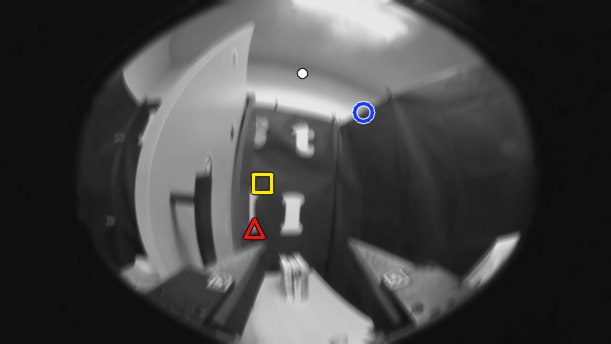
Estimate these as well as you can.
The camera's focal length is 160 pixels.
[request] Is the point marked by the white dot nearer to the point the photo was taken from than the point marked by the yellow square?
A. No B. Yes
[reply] A. No
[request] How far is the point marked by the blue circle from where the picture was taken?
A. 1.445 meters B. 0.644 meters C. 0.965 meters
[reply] C. 0.965 meters
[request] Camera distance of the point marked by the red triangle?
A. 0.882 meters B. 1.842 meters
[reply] A. 0.882 meters
